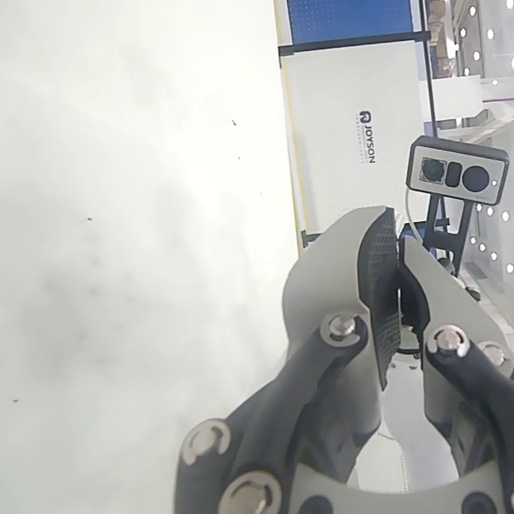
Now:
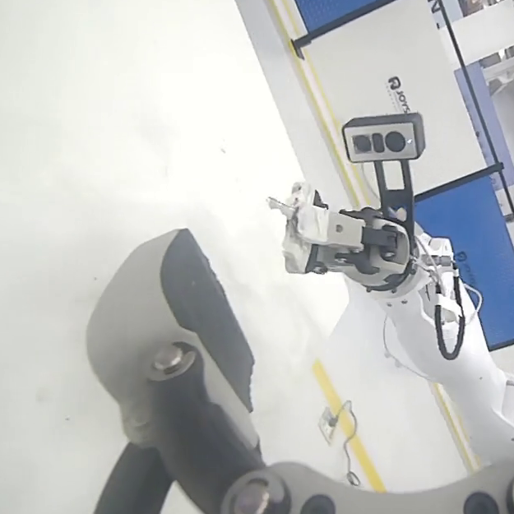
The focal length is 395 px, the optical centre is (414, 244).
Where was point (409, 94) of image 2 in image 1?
[376, 131]
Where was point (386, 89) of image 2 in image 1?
[356, 120]
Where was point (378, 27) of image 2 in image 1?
[359, 61]
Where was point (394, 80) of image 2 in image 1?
[365, 114]
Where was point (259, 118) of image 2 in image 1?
[268, 102]
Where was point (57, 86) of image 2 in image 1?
out of view
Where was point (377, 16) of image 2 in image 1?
[360, 51]
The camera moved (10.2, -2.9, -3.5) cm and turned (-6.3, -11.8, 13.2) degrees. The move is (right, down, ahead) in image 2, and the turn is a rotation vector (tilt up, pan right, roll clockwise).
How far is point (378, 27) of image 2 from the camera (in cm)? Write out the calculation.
In image 1: (359, 61)
Lens distortion: small
With the camera's turn undone = (359, 61) rotated by (6.3, 11.8, -13.2) degrees = (392, 19)
Disparity in x = 392 − 378 = 14 px
Pixels from centre = 392 − 414 = -22 px
Depth = (focal length × move right − pixels from centre × move ahead) / disparity = (395 × 10.2 − (-22) × (-3.5)) / 14 = (4029 − 77) / 14 = 3952 / 14 = 282.3 cm
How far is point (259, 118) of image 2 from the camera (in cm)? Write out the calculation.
In image 1: (268, 102)
Lens distortion: small
With the camera's turn undone = (268, 102) rotated by (6.3, 11.8, -13.2) degrees = (318, 89)
Disparity in x = 318 − 259 = 59 px
Pixels from centre = 318 − 414 = -96 px
Depth = (focal length × move right − pixels from centre × move ahead) / disparity = (395 × 10.2 − (-96) × (-3.5)) / 59 = (4029 − 336) / 59 = 3693 / 59 = 62.6 cm
